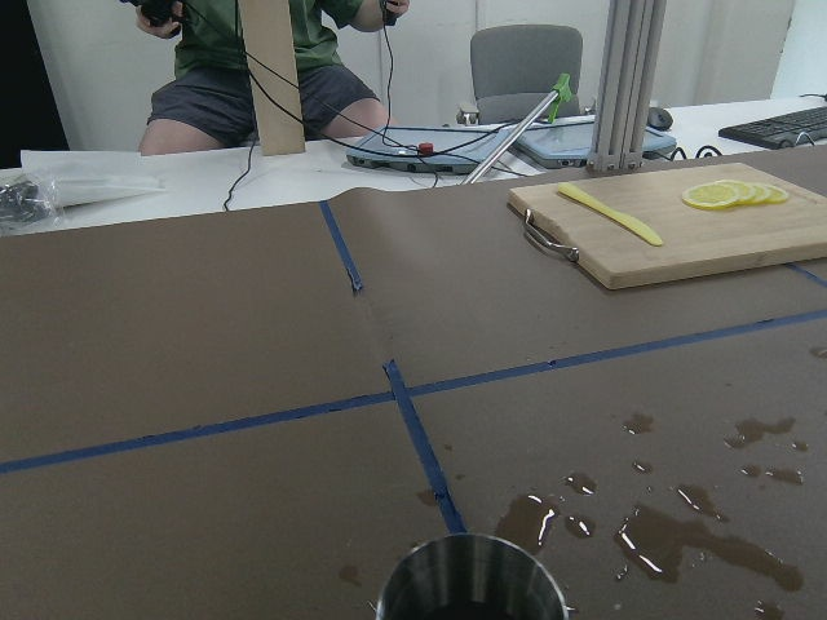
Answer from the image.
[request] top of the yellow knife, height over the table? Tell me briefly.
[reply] It reaches 2.4 cm.
